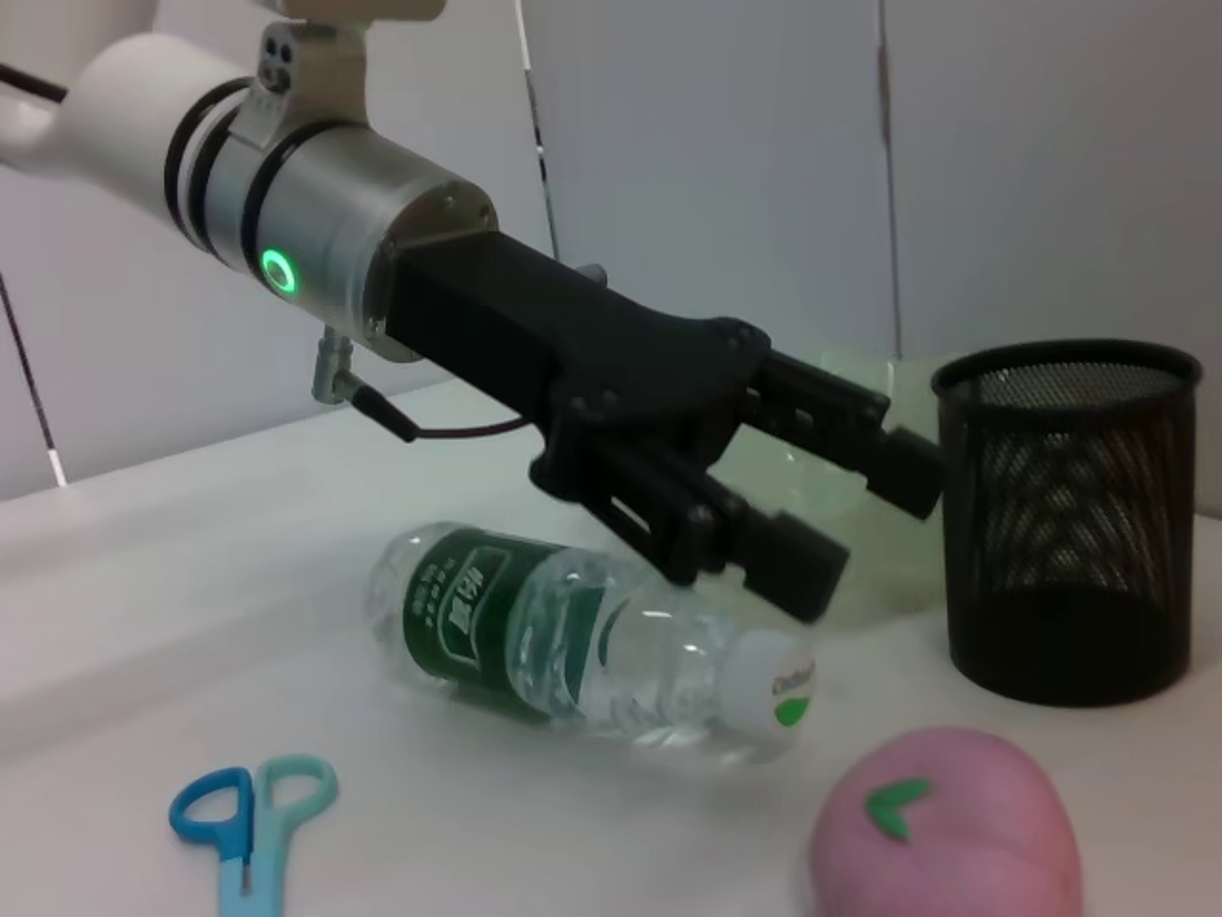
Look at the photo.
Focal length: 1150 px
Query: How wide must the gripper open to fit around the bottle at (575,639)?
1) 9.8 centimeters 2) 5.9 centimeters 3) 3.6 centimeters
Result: 2) 5.9 centimeters
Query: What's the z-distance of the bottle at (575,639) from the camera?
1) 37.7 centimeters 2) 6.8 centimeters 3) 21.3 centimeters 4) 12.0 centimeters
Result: 1) 37.7 centimeters
